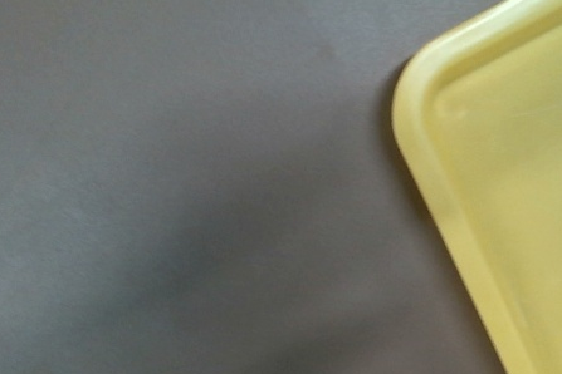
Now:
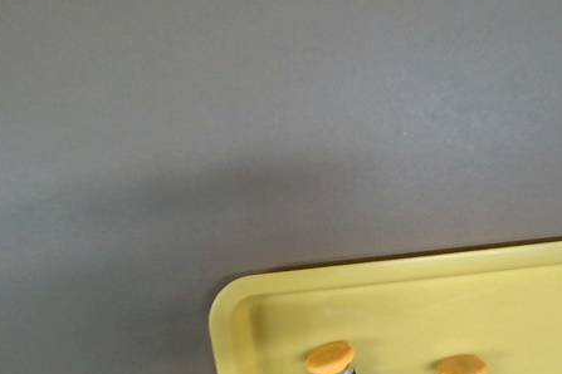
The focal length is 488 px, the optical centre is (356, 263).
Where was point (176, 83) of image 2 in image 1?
out of view
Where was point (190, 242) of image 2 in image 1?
[321, 38]
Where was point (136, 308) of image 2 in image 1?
[279, 167]
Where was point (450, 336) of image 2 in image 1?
out of view
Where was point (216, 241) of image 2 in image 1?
[357, 21]
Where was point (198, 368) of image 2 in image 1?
[387, 223]
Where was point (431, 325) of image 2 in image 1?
out of view
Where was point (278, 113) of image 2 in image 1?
out of view
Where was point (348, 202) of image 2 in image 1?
out of view
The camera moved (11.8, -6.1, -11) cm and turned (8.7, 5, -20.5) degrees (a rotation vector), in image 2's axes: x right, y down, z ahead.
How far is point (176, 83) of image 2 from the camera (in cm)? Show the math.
In image 1: out of view, so can't triangulate
Depth ≈ 33.4 cm
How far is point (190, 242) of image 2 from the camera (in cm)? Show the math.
In image 1: (321, 38)
Lens distortion: small
Corrected for the turn = (321, 38) rotated by (-8.7, -5, 20.5) degrees = (346, 115)
Disparity in x = 346 − 190 = 156 px
Pixels from centre = 346 − 356 = -10 px
Depth = (focal length × move right − pixels from centre × move ahead) ÷ disparity = (488 × 11.8 − (-10) × (-11)) ÷ 156 = (5758.4 − 110) ÷ 156 = 5648.4 ÷ 156 = 36.2 cm
